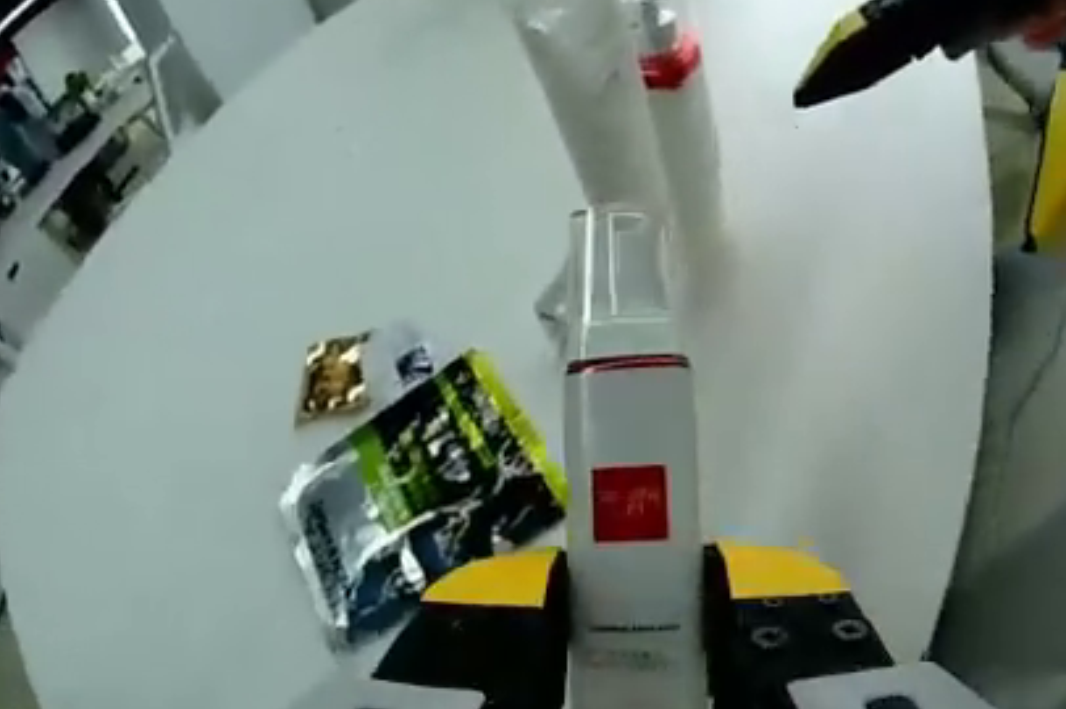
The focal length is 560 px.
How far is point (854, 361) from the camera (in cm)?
26.3
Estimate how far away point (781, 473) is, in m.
0.239
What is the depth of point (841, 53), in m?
0.197
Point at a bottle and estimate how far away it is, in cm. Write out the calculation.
Position in the image: (634, 505)
Endpoints: (568, 474), (697, 471)
Apparent size = sqrt((697 - 568)**2 + (474 - 471)**2) = 129 px
True size ~ 2.5 cm
Distance = focal length * true size / apparent size = 560 * 2.5 / 129 = 10.9 cm
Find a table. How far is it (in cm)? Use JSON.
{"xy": [274, 269], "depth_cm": 44.8}
